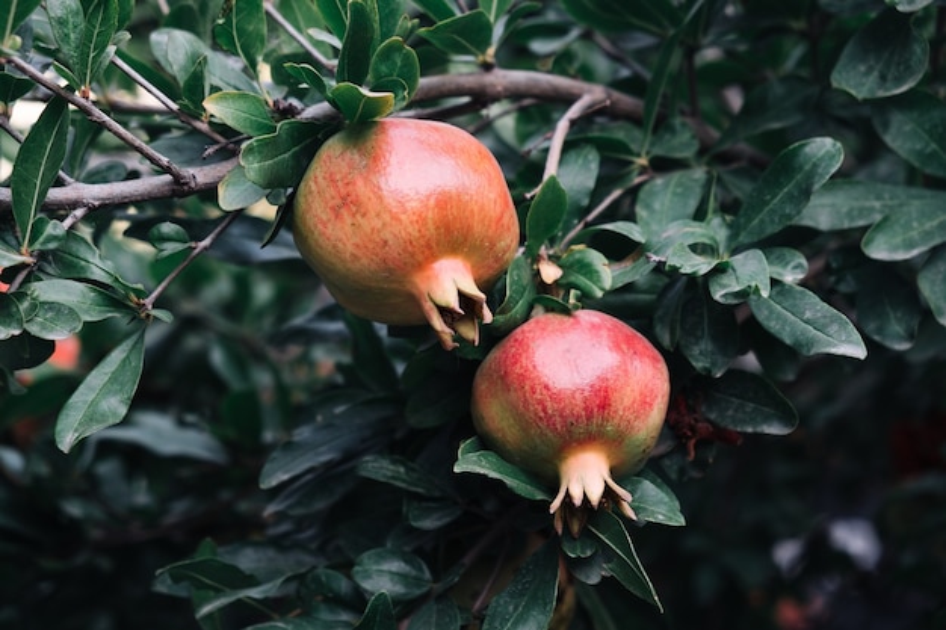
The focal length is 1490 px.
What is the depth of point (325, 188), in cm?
52.6
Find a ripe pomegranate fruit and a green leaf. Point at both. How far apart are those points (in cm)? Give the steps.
Ripe pomegranate fruit: at (408, 224), depth ~ 51.1 cm
Green leaf: at (38, 165), depth ~ 53.2 cm
Difference across the image ~ 13.5 cm
Depth difference = 53.2 - 51.1 = 2.1 cm
Straight-line distance = sqrt(difference across the image**2 + depth difference**2) = sqrt(13.5**2 + 2.1**2) = 13.7 cm
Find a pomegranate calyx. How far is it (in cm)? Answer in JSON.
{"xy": [452, 301], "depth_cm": 51.3}
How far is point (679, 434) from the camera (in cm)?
60.4
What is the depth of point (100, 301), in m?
0.548
